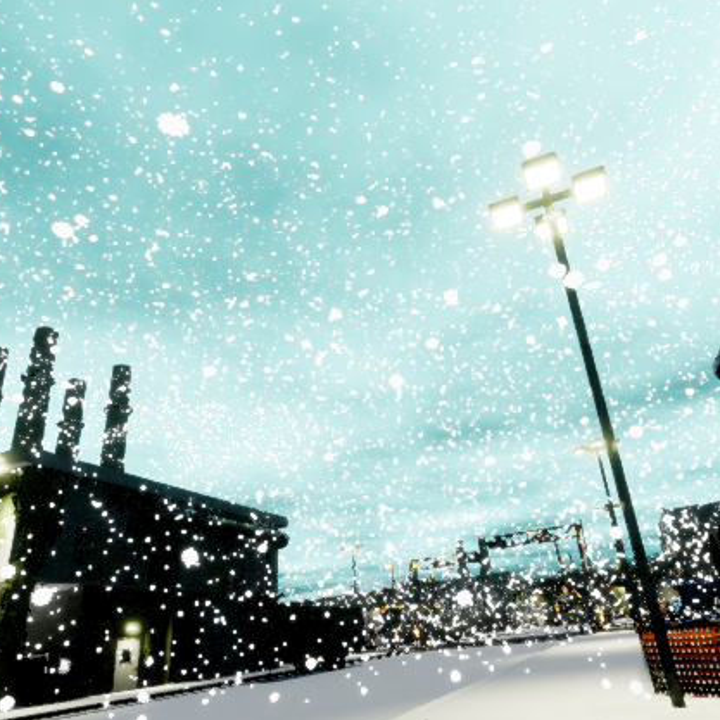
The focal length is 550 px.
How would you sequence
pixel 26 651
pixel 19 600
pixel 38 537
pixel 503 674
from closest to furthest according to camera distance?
pixel 503 674
pixel 19 600
pixel 38 537
pixel 26 651

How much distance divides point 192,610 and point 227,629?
3921mm

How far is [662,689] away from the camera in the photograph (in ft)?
29.3

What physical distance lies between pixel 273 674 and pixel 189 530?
10.1 metres

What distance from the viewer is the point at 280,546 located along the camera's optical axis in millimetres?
41552

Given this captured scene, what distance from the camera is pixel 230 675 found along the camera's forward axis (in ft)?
107

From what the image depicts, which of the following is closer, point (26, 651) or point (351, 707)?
point (351, 707)

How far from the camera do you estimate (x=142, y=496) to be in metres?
31.8

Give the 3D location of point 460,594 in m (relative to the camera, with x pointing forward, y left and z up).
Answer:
(3.95, -0.75, -1.76)

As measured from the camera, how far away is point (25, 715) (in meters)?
18.4

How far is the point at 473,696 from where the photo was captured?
1127 cm

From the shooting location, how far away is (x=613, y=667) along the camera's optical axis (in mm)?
14393

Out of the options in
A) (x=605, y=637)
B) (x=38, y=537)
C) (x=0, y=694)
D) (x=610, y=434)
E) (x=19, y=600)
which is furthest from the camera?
(x=605, y=637)

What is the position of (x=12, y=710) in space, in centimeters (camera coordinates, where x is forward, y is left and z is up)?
(2173, 1371, -1401)

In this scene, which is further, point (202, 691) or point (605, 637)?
point (605, 637)

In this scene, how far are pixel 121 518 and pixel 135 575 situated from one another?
3189 millimetres

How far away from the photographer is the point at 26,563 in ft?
79.9

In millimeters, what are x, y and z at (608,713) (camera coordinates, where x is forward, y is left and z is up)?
(7690, -3727, -5307)

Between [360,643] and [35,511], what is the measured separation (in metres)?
21.7

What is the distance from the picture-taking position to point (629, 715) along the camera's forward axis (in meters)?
7.38

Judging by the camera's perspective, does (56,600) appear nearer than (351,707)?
No

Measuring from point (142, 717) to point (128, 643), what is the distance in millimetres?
28676

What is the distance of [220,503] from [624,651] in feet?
83.6
